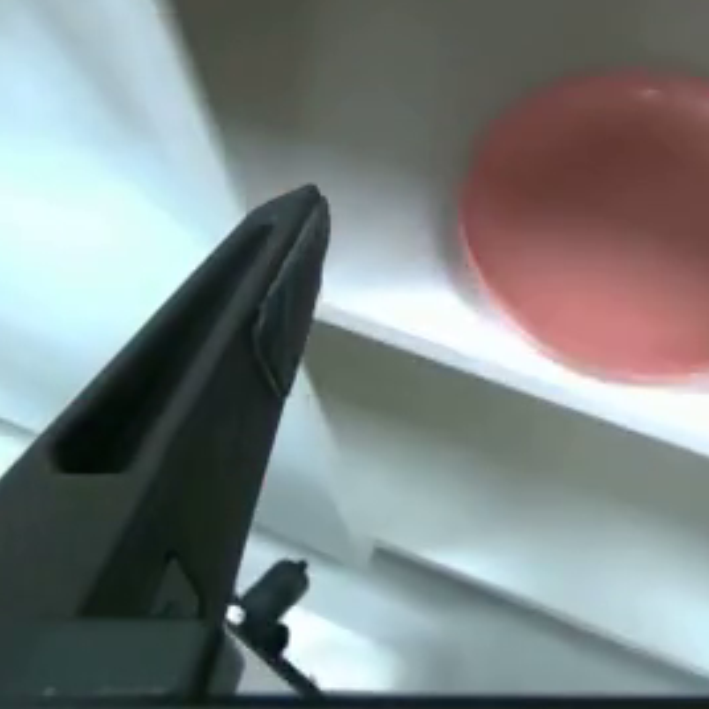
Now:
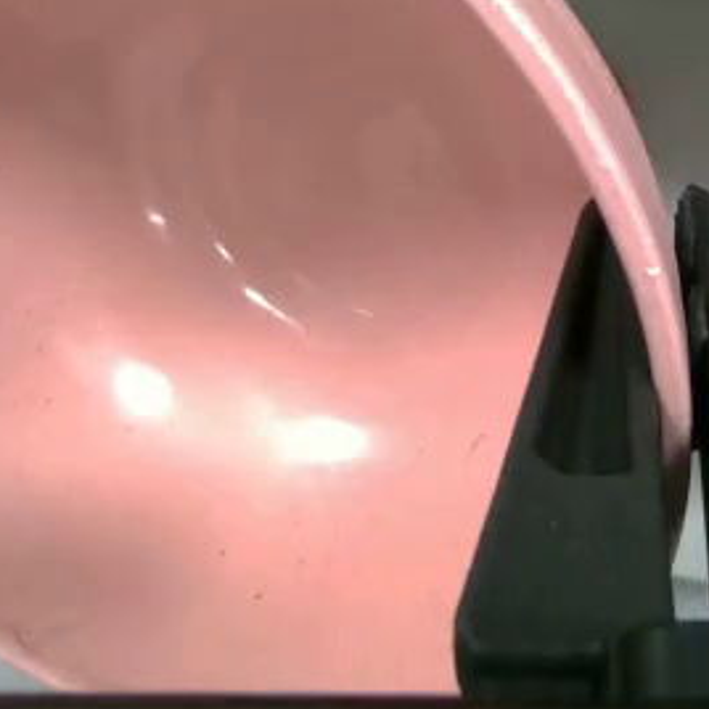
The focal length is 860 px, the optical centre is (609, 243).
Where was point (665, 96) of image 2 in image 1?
out of view
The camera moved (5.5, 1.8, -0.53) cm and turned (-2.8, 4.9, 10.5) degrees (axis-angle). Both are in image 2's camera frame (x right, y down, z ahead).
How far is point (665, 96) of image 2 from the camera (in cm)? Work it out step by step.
Same point in image 1: out of view, so can't triangulate
Depth ≈ 40.2 cm
